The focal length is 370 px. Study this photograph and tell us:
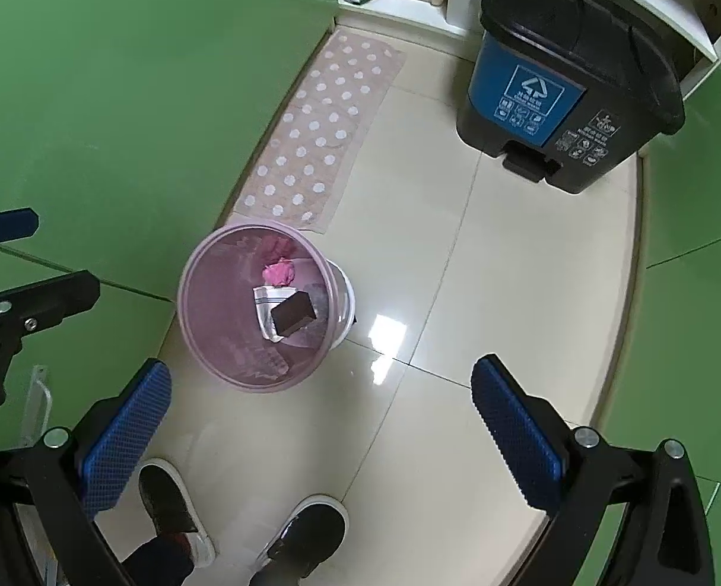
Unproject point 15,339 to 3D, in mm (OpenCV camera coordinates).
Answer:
(-116, 20, 83)

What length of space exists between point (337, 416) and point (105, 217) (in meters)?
0.532

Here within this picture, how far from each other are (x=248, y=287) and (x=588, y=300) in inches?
28.07

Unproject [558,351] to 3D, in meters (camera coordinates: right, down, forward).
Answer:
(0.425, 0.132, 0.698)

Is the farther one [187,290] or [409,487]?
[409,487]

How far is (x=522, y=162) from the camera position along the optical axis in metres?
0.719

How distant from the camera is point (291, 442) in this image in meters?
0.674

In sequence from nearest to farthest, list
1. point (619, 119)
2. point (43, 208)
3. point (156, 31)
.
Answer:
1. point (43, 208)
2. point (156, 31)
3. point (619, 119)

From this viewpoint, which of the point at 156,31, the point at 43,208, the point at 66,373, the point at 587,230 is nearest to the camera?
the point at 43,208

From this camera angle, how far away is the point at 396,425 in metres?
0.680

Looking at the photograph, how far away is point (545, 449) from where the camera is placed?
0.235 ft

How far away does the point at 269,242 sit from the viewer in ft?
1.683

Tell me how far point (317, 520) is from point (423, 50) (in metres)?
1.123

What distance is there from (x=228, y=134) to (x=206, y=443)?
2.011 feet

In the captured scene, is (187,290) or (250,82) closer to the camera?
(187,290)

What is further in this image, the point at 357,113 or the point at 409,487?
the point at 357,113

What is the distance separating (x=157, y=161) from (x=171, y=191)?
0.068m

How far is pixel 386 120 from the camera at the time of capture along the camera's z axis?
30.29 inches

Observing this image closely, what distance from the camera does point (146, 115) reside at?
36.2 centimetres

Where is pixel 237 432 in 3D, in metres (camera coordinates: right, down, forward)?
(-0.241, 0.288, 0.675)

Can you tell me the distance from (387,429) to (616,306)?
59.3 centimetres

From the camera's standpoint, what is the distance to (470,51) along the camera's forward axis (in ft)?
2.503

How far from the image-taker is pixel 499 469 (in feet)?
2.180
